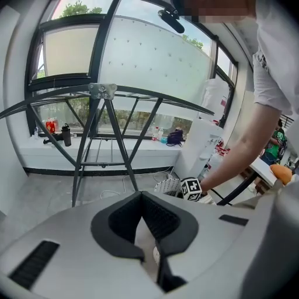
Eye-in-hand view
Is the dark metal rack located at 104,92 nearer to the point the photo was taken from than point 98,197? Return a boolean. True
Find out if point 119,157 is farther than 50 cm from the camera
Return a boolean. True
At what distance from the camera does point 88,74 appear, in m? 0.590 m
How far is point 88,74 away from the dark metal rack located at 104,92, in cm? 80.8 cm
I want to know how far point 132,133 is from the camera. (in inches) 45.2 in
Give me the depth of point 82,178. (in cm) 76.5 cm
